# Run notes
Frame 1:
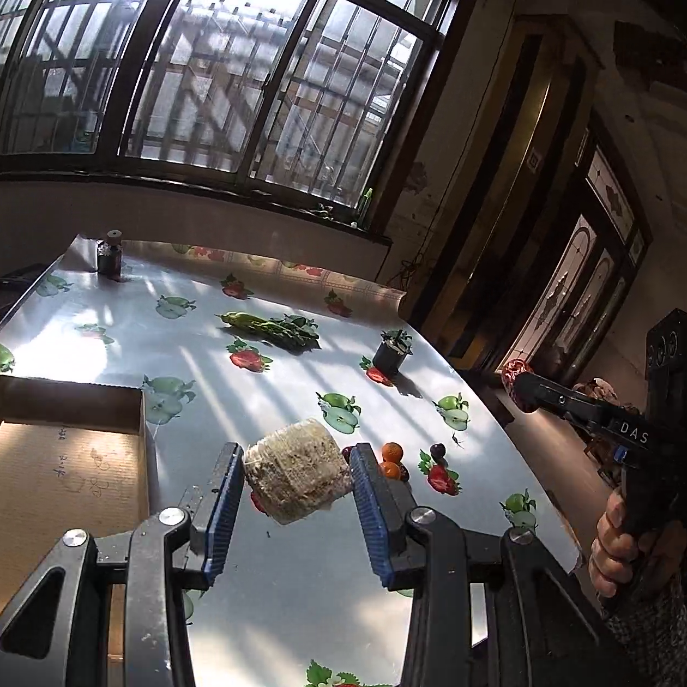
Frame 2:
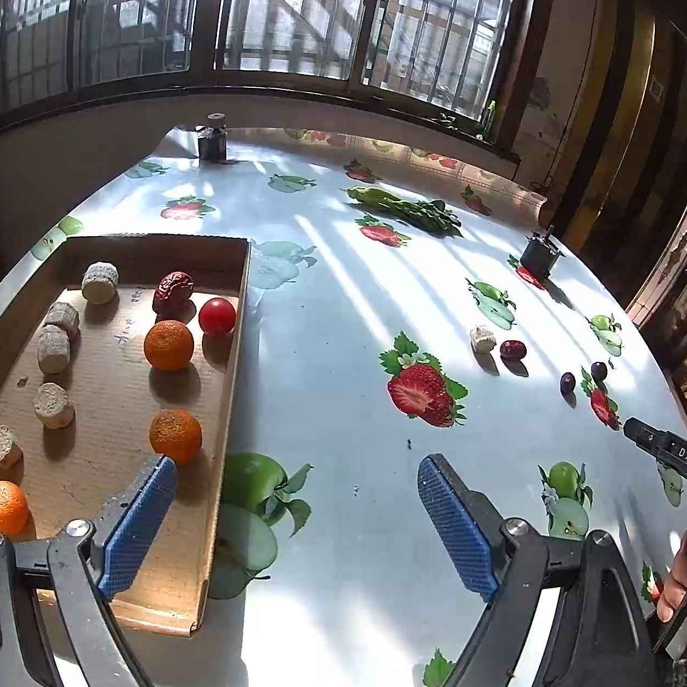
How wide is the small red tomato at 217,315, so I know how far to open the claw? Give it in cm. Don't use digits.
three centimetres
